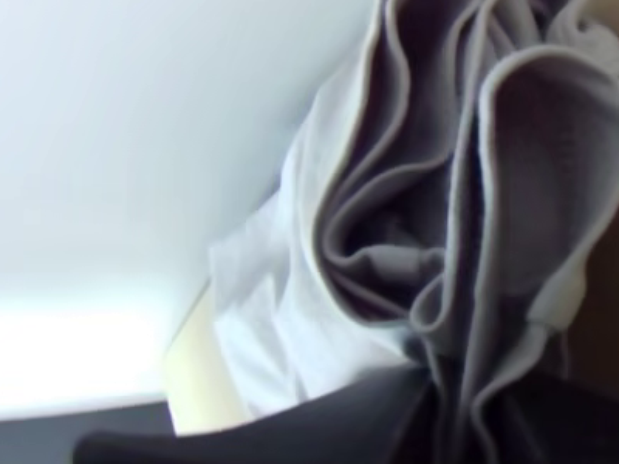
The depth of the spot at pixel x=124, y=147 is 33.8 cm.
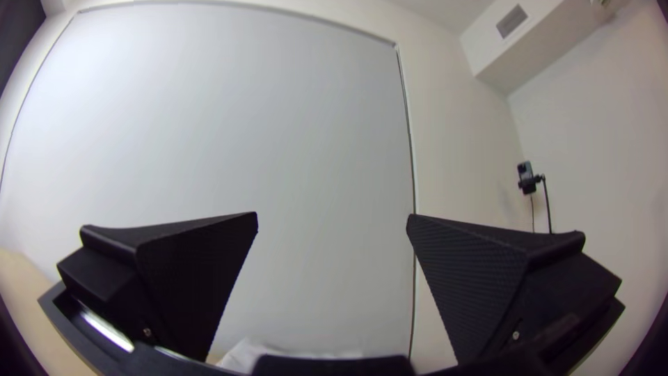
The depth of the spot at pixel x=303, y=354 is 49.1 cm.
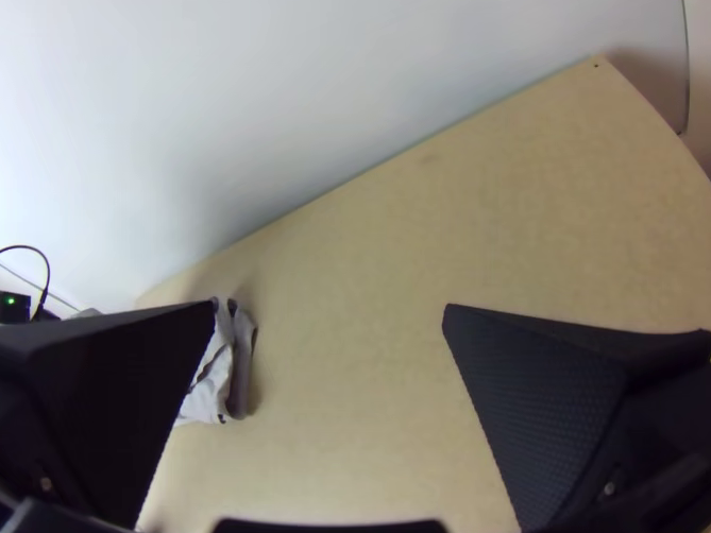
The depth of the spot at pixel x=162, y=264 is 80.3 cm.
